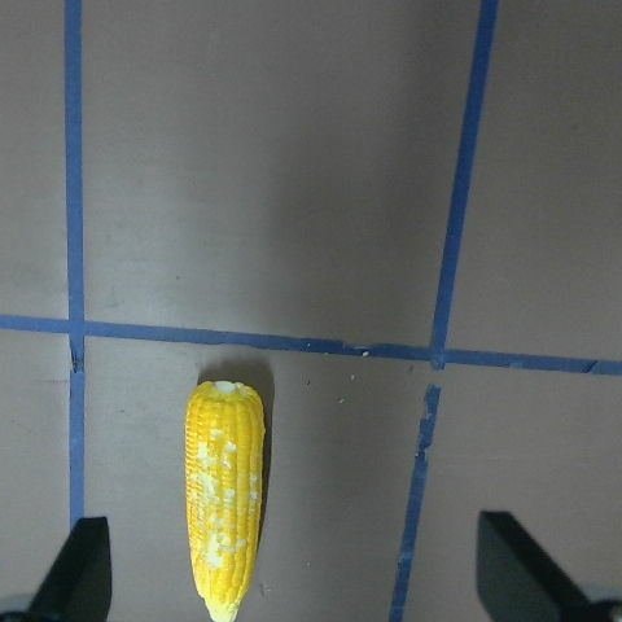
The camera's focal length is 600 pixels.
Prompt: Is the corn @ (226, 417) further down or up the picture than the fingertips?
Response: Up

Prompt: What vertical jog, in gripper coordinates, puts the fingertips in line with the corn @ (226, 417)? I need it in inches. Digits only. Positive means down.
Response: 1.1

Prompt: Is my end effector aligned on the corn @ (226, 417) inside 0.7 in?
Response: No

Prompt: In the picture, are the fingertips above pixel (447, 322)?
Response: No

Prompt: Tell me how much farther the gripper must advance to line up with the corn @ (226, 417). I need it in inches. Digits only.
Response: 7.8

